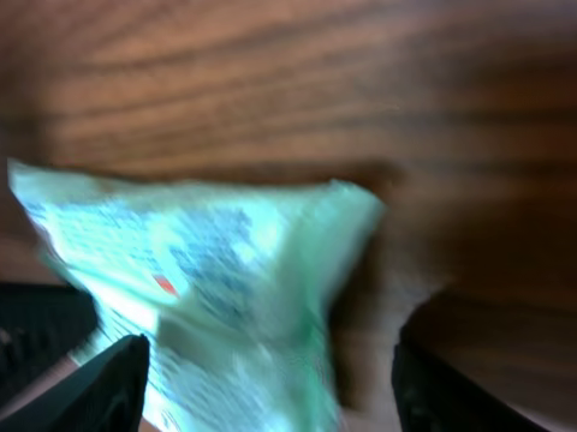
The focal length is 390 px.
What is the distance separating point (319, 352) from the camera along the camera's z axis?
8.4cm

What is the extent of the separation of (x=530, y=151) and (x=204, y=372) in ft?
0.273

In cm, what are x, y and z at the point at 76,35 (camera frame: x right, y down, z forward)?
(-6.4, -5.5, 11.4)

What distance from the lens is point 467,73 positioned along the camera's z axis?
7.3 centimetres

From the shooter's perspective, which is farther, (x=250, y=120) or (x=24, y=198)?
(x=24, y=198)

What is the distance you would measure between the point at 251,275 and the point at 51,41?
0.344ft

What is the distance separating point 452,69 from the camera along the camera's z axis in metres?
0.073

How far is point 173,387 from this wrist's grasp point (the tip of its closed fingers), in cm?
2.9

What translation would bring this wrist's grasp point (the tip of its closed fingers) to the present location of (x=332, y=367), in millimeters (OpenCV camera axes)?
(16, 7, 13)

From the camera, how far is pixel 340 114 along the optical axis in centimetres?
8.5

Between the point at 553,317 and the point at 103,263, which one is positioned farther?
the point at 103,263

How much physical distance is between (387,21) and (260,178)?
0.045 metres

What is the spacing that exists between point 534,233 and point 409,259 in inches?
0.96

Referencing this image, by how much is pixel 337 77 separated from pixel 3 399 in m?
0.131

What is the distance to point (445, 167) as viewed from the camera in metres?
0.079

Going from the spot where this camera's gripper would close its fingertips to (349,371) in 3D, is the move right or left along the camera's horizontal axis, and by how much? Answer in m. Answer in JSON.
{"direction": "right", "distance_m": 0.020}

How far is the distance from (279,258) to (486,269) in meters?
0.043

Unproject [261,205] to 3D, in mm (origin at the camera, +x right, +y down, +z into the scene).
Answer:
(-5, -2, 76)

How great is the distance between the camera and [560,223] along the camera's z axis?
7.3 centimetres

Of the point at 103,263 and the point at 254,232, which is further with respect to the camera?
the point at 103,263

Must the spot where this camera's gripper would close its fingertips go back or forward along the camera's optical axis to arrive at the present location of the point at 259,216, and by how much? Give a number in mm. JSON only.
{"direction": "back", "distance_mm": 20}

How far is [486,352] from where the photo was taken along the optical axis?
8.7 cm

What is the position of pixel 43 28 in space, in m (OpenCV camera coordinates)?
(-0.078, -0.060, 0.120)

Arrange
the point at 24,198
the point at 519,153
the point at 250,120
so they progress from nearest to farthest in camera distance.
the point at 519,153
the point at 250,120
the point at 24,198

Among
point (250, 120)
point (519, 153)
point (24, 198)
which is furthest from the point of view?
point (24, 198)

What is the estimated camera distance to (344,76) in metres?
0.082

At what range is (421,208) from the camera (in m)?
0.084
